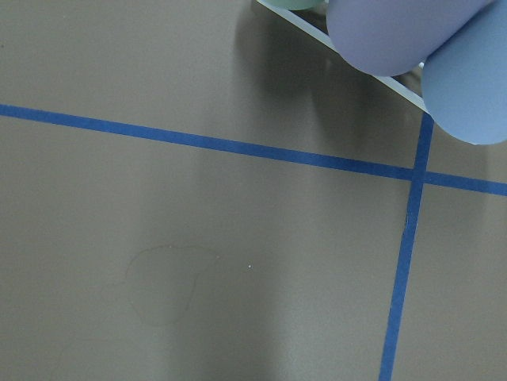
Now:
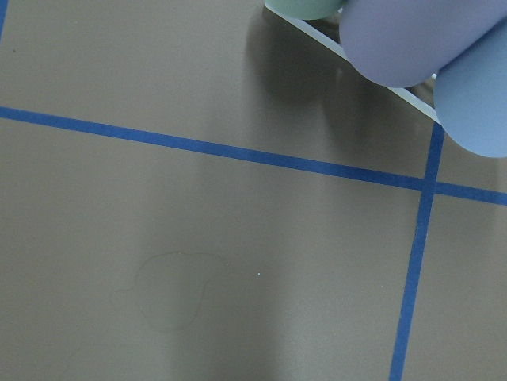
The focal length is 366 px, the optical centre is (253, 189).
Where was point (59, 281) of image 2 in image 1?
[50, 276]
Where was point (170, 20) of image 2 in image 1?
[158, 13]
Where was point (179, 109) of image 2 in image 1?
[168, 103]
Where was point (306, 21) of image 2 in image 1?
[293, 12]
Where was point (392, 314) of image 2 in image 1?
[383, 304]
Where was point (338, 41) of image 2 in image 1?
[326, 32]
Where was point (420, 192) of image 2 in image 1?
[410, 182]
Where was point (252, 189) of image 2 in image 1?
[242, 181]
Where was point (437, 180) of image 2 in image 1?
[427, 170]
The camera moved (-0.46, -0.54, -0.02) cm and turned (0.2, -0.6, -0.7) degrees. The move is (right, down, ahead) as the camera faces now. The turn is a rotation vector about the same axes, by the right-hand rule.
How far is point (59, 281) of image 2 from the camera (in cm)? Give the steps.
In image 1: (50, 276)
Lens distortion: small
Without the rotation = (50, 276) rotated by (-0.2, 0.6, 0.7) degrees = (54, 274)
Parallax in y = 274 - 281 = -7 px, too small to triangulate
Estimated depth: about 32.1 cm
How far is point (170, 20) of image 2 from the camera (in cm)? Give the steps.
In image 1: (158, 13)
Lens distortion: small
Without the rotation = (158, 13) rotated by (-0.2, 0.6, 0.7) degrees = (164, 14)
Parallax in x = 164 - 170 = -6 px, too small to triangulate
Estimated depth: about 32.0 cm
